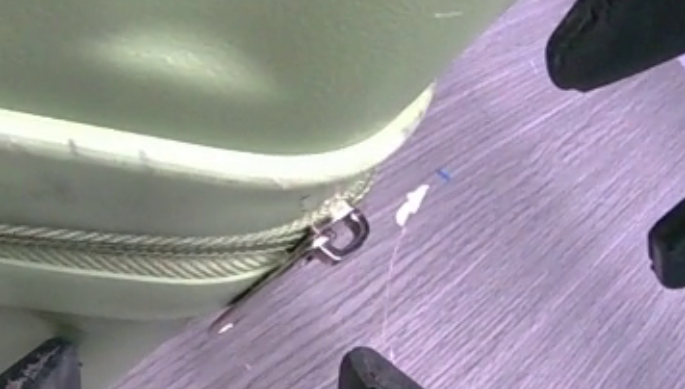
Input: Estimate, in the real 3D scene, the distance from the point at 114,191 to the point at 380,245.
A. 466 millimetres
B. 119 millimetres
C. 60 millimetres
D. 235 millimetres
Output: D. 235 millimetres
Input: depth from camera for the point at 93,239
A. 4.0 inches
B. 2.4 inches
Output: A. 4.0 inches
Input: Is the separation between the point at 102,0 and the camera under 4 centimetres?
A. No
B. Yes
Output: A. No
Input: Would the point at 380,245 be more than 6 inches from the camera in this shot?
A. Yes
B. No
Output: A. Yes
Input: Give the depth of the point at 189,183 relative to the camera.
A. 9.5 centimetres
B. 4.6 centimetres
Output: A. 9.5 centimetres
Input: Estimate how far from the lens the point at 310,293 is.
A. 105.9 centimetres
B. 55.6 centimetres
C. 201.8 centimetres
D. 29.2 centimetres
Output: D. 29.2 centimetres
